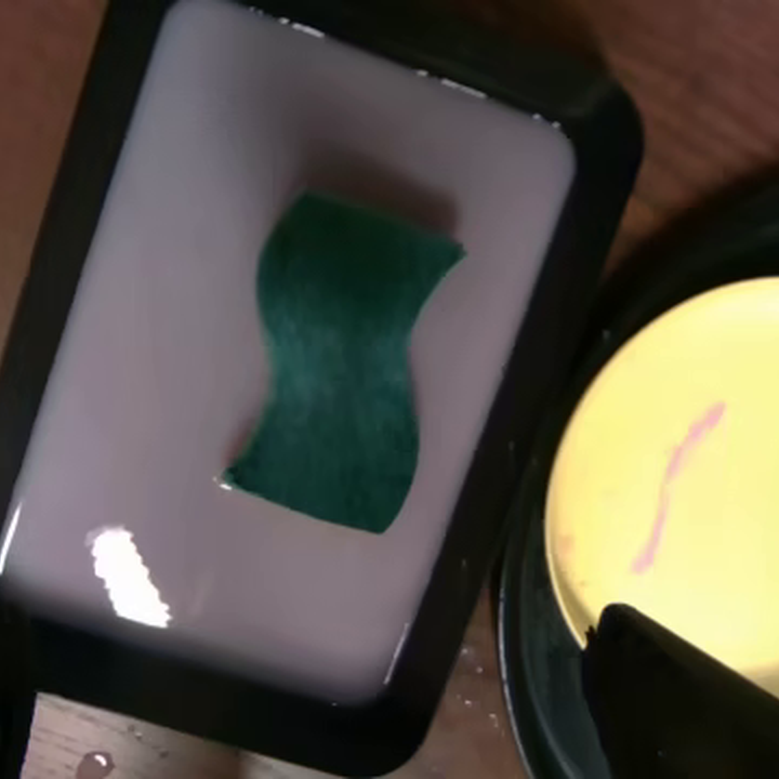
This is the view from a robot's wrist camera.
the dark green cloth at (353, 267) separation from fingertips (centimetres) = 17.3
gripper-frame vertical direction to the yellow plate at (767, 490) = down
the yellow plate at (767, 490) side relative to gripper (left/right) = right
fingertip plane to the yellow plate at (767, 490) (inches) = 7.0
